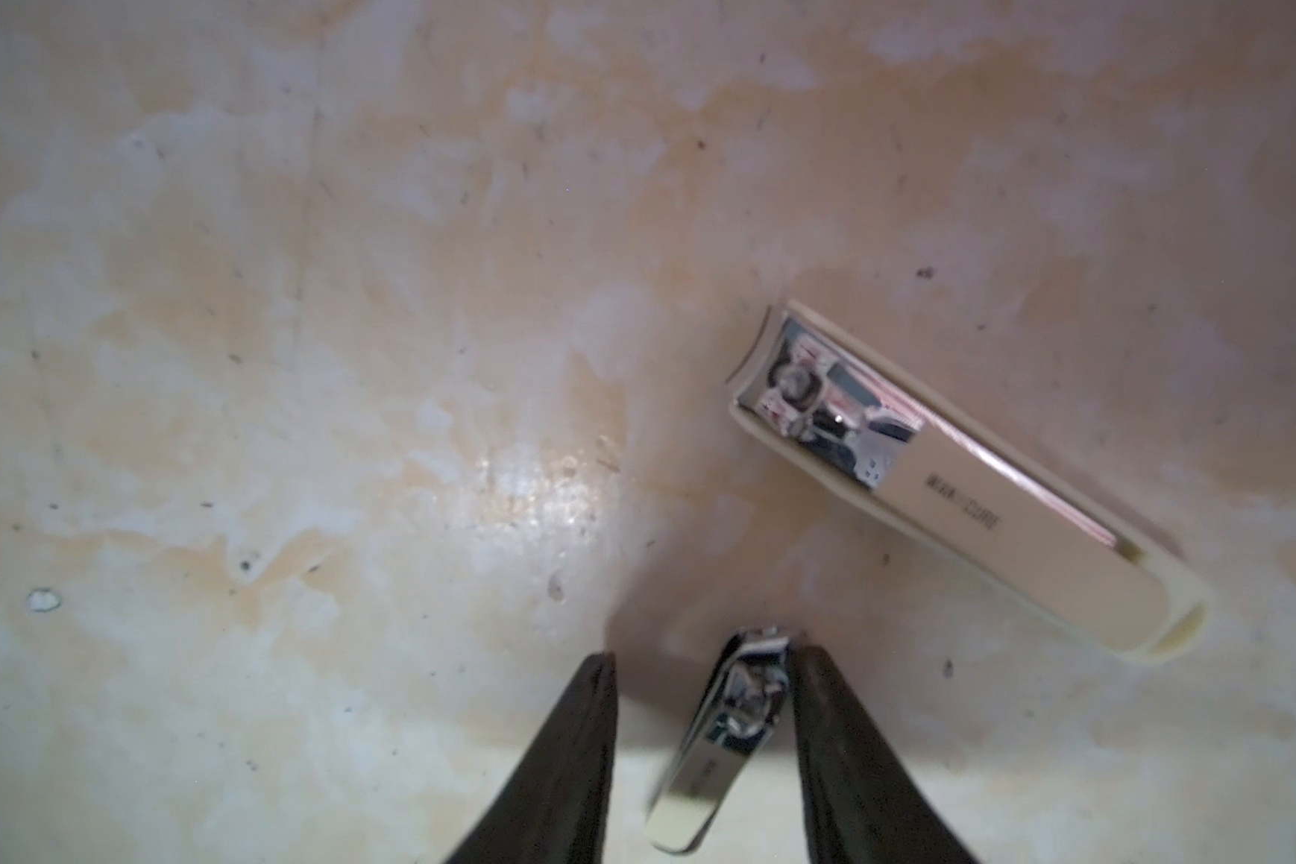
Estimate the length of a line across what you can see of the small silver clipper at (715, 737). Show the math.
Physical span ≈ 1.2 cm
Opposite edges: (690, 725), (751, 755)
Span in the image = √((751 − 690)² + (755 − 725)²) = 68 px
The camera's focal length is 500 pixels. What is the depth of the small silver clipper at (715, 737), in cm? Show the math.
Depth = focal length × physical span ÷ span in the image = 500 × 1.2 ÷ 68 = 8.8 cm
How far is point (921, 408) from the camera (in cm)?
7.2
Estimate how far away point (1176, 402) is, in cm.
8.2
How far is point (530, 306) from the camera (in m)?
0.085
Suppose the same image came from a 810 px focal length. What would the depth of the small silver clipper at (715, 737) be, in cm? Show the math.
Depth = focal length × physical span ÷ span in the image = 810 × 1.2 ÷ 68 = 14.3 cm
